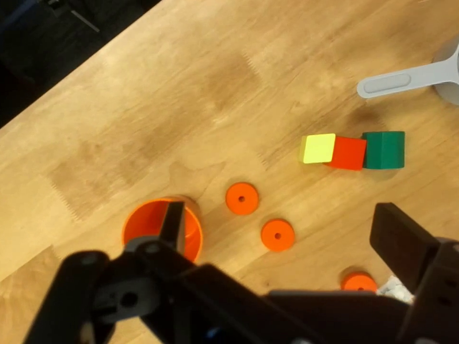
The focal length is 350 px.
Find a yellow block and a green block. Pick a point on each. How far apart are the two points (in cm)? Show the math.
Yellow block: at (316, 145), depth ≈ 35.6 cm
Green block: at (384, 156), depth ≈ 34.9 cm
Offset in the image plane ≈ 6.7 cm
Depth offset = 35.6 - 34.9 = 0.7 cm
Distance = √(offset in the image plane² + depth offset²) = √(6.7² + 0.7²) = 6.7 cm
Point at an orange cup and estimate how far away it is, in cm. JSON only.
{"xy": [144, 220], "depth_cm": 36.3}
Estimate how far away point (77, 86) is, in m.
0.404
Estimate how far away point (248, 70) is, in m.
0.387
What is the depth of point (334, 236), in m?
0.398
